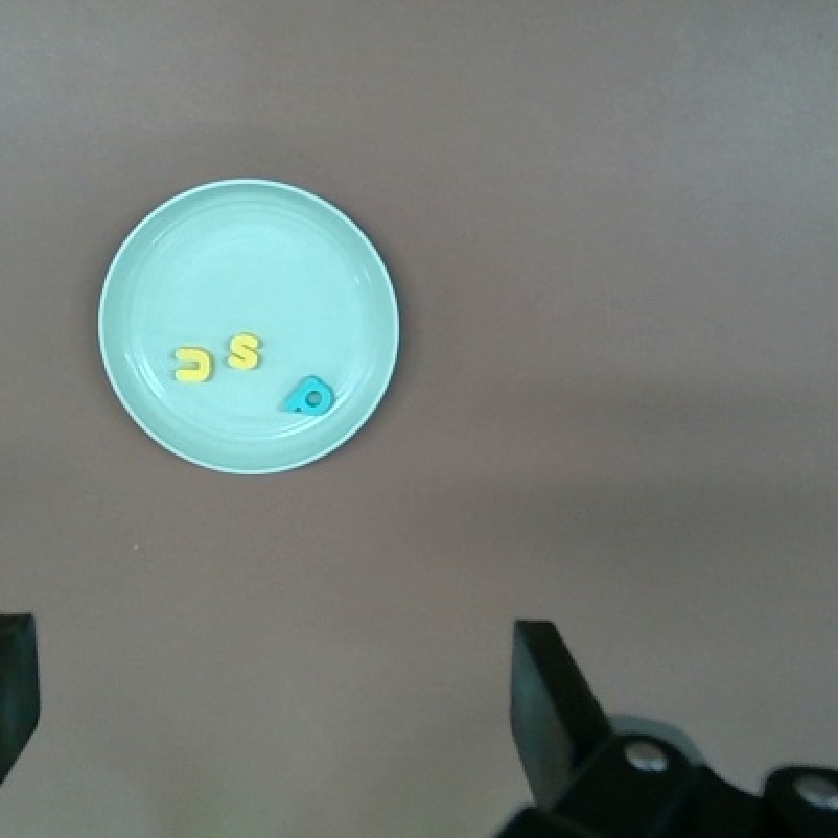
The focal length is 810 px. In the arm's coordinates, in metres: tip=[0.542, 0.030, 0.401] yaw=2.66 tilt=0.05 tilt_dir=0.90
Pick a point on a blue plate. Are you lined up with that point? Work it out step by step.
Blue plate: pixel (249, 314)
Going straight down, the gripper lands at: (318, 336)
Error right in the picture ≈ -0.047 m
Error up in the picture ≈ 0.016 m
Picture right, in the arm's axes = (cos(yaw), sin(yaw)) = (cos(2.66), sin(2.66)) = (-0.886, 0.463)
Picture up, in the arm's axes = (-sin(yaw), cos(yaw)) = (-0.463, -0.886)
Move = error right × picture right + error up × picture up = -0.047 × (-0.886, 0.463) + 0.016 × (-0.463, -0.886) = (0.034, -0.036) m
Target = tip + move = (0.542, 0.030) + (0.034, -0.036) = (0.576, -0.006) m
Distance to move = √(0.034² + (-0.036)²) = 0.050 m
Lined up (within 0.02 m)? 0.050 ≥ 0.02, so no
